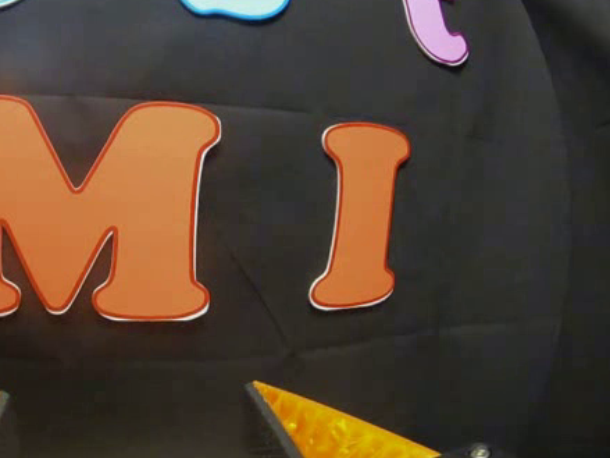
**How far away from the viewer does pixel column 409, row 284 sit? Use a full sentence.**
Seen from the camera, pixel column 409, row 284 lies at a depth of 26.8in.

**Is it the case that pixel column 460, row 173 lies farther from the camera than pixel column 170, row 73? Yes or no?**
yes

**From where this photo was taken, how far away is pixel column 18, row 226? Use a full sentence.**
Pixel column 18, row 226 sits 16.9in from the camera.

**Looking at this photo, what's the depth of pixel column 327, row 398? Use a full sentence.**
The range from the camera to pixel column 327, row 398 is 25.3in.

**Estimate how far from the lens pixel column 195, row 176 is. Use a full sentence.**
The distance from the camera to pixel column 195, row 176 is 20.2in.

**What's the camera's distance to pixel column 122, row 334? Use a full sentence.**
The distance from the camera to pixel column 122, row 334 is 19.7in.

